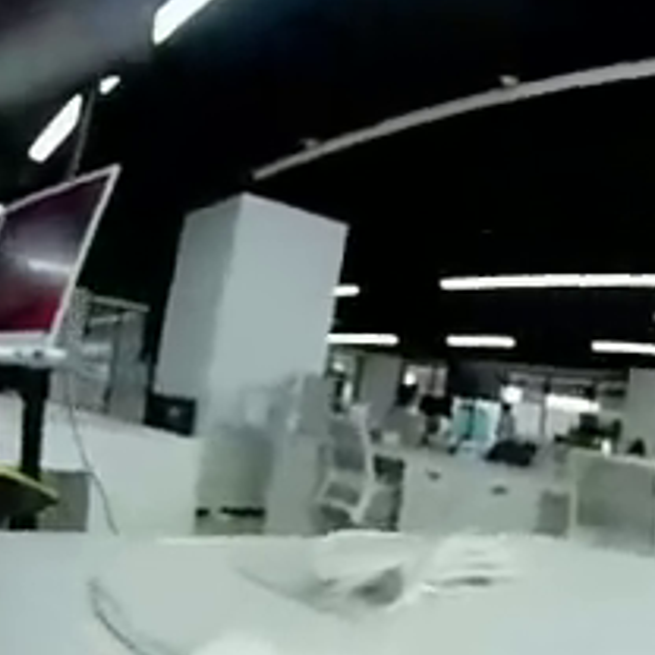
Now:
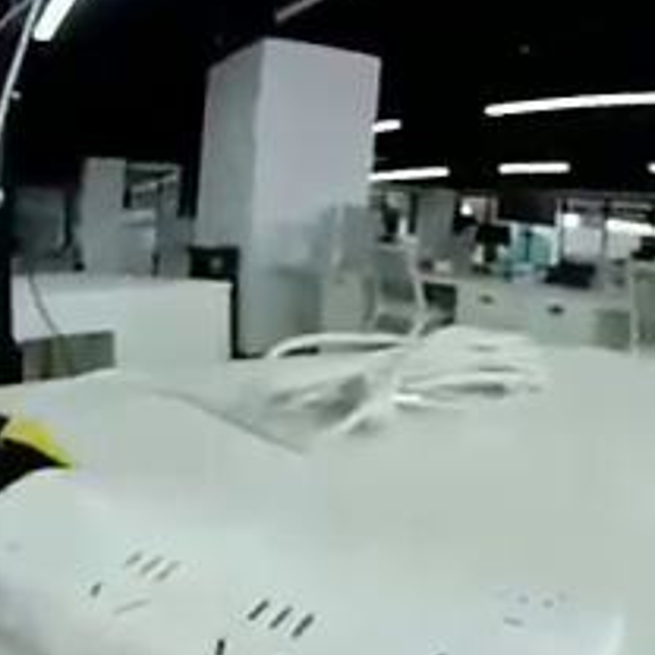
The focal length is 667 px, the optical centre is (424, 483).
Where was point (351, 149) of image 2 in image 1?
[313, 315]
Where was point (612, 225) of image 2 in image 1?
[551, 400]
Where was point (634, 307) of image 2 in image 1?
[574, 490]
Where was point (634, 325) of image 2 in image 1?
[573, 508]
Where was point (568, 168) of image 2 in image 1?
[513, 343]
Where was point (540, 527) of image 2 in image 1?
out of view
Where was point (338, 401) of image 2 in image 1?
[375, 587]
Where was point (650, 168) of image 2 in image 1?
[592, 346]
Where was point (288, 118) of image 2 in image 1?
[256, 275]
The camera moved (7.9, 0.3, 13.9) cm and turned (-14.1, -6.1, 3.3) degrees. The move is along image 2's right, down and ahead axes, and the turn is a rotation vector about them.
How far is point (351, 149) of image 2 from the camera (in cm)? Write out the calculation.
Match in image 1: (313, 315)
Lens distortion: too large to triangulate
Depth by eye ≈ 446.3 cm
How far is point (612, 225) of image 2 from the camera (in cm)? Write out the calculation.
Match in image 1: (551, 400)
Lens distortion: too large to triangulate
Depth by eye ≈ 467.2 cm
